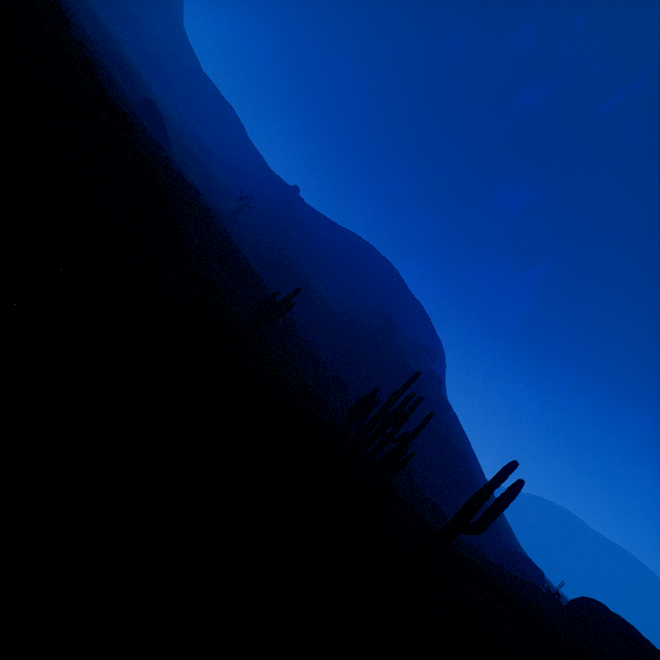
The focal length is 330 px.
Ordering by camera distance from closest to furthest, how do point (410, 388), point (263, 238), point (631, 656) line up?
point (631, 656) → point (410, 388) → point (263, 238)

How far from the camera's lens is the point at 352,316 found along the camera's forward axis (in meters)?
64.9

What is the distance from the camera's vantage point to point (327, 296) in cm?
6675

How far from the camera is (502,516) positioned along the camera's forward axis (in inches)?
2424

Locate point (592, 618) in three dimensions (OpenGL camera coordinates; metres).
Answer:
(11.93, -13.10, -15.00)

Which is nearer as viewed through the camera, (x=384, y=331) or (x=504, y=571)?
(x=504, y=571)

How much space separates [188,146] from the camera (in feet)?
210

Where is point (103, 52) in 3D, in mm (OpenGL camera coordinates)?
(-30331, 37240, -44219)

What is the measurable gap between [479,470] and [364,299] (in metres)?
43.4

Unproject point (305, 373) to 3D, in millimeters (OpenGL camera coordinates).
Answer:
(-2130, -3852, -29000)

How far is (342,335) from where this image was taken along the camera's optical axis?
5638 centimetres

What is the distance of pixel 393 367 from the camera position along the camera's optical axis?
55.9 metres

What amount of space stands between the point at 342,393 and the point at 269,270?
1086 inches

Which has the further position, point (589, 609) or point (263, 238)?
point (263, 238)

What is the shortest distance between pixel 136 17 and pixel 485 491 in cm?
11333

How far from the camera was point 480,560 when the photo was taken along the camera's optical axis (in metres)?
20.2

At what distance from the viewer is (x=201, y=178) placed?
61.5 metres

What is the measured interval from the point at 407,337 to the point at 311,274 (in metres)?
26.6

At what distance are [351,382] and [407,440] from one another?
107ft

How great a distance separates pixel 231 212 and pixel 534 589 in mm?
59423

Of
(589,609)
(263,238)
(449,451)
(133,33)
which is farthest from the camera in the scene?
(133,33)

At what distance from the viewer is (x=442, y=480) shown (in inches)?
1666

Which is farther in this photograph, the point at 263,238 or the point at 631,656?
the point at 263,238
